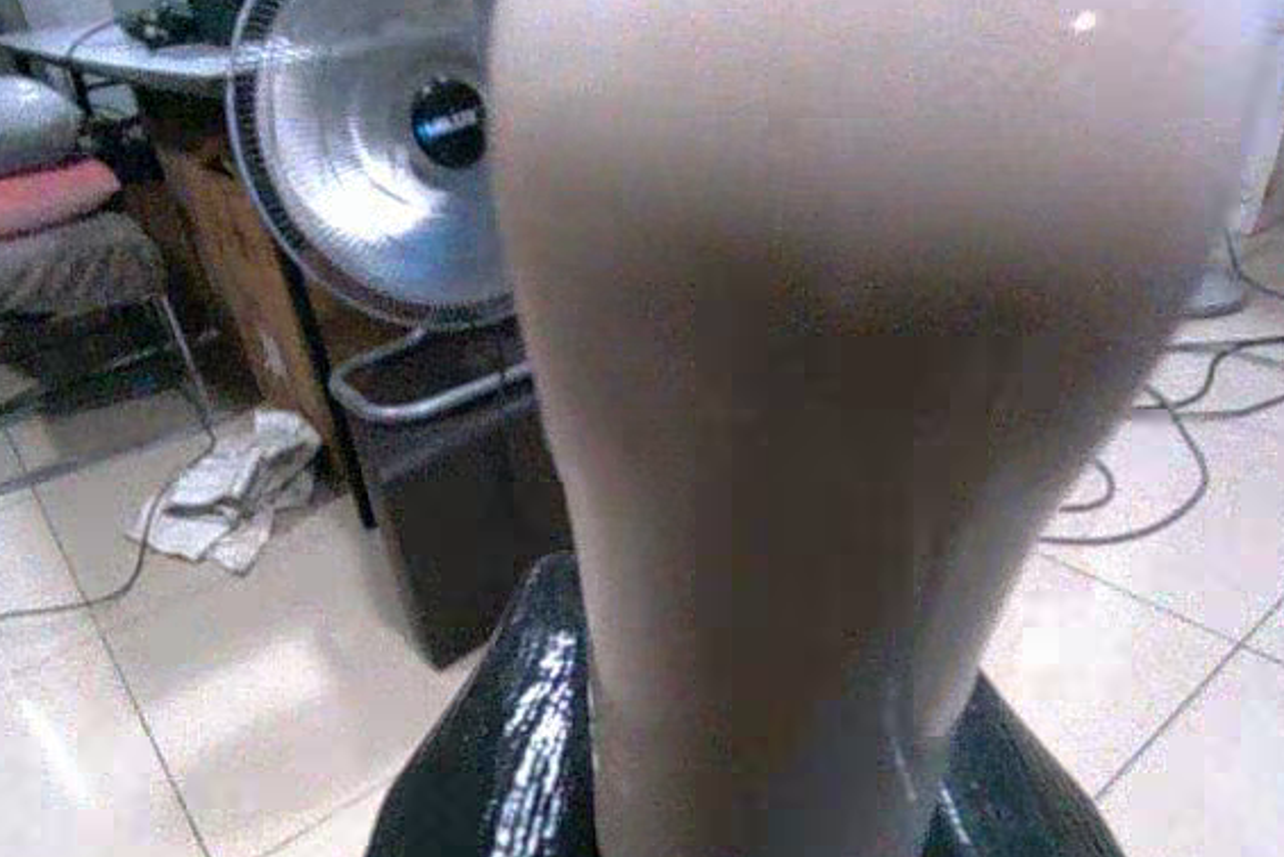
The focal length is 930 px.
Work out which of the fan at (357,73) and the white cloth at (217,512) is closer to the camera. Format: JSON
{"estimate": "fan"}
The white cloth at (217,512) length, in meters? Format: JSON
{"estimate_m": 0.274}
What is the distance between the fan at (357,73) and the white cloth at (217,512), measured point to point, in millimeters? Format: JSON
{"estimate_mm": 711}
